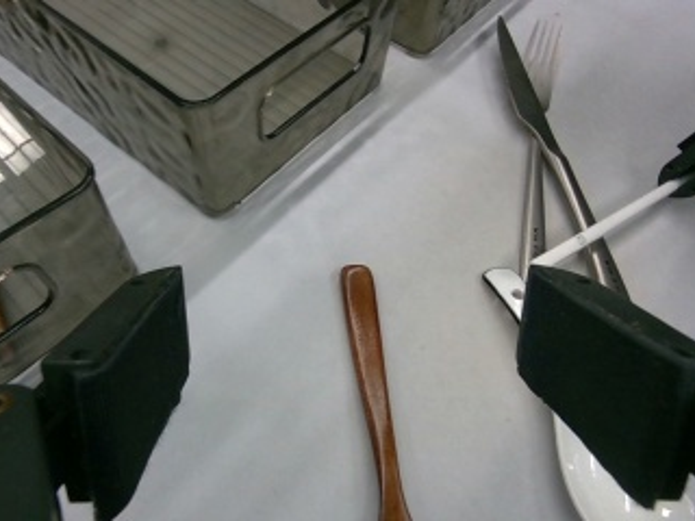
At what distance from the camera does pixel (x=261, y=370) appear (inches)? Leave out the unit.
8.1
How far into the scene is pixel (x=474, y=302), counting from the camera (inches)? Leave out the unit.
9.2
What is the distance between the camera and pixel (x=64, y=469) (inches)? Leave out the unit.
2.5
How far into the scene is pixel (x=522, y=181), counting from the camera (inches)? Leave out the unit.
11.0
